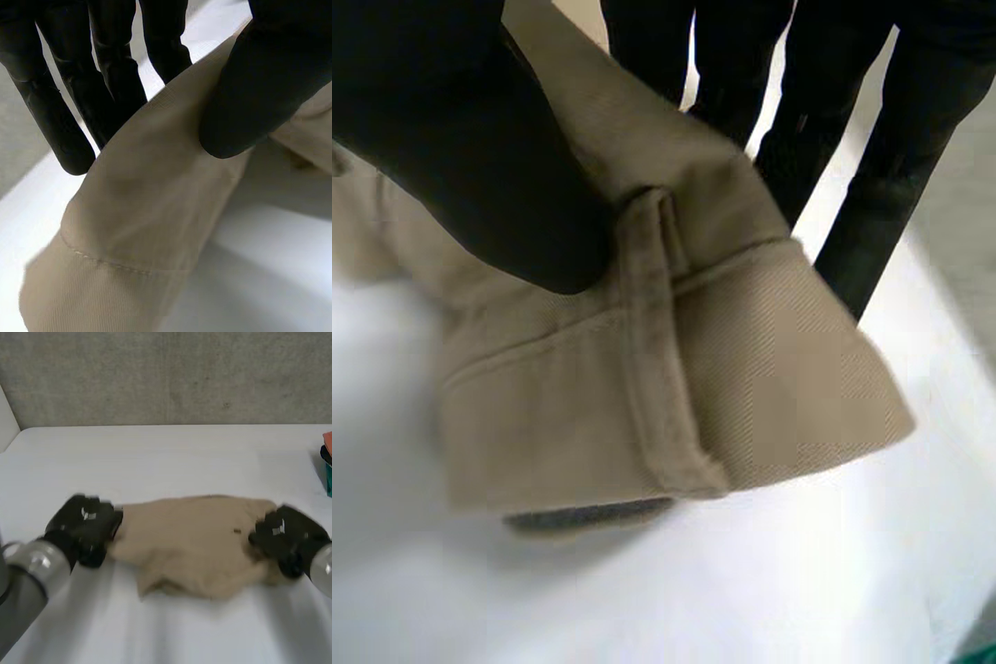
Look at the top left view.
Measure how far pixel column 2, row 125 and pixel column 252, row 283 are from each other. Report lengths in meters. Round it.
0.62m
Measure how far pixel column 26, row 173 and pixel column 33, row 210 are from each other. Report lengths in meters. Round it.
0.22m
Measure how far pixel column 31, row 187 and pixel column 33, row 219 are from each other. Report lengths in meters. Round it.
0.14m
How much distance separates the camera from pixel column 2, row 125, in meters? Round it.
0.62m
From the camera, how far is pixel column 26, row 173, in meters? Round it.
0.66m
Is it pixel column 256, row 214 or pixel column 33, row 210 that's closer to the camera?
pixel column 256, row 214
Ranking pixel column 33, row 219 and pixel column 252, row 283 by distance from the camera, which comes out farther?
pixel column 33, row 219
